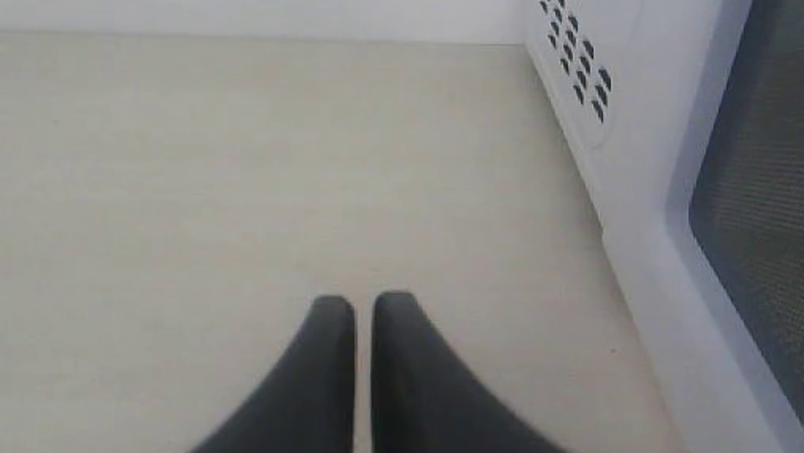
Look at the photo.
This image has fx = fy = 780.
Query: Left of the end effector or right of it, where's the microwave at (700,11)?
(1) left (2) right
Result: (2)
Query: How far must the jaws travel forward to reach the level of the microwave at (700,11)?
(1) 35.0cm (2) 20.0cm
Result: (2)
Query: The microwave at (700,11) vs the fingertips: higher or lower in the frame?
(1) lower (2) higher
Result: (2)
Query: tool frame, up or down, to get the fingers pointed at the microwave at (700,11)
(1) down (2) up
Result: (2)
